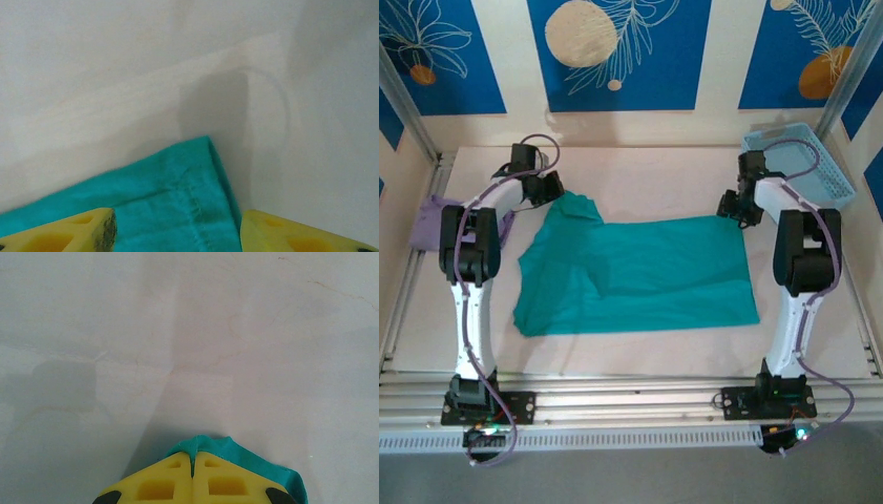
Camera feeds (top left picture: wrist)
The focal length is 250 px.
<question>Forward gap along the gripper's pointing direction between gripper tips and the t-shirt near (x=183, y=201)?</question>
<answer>About 16 millimetres.</answer>
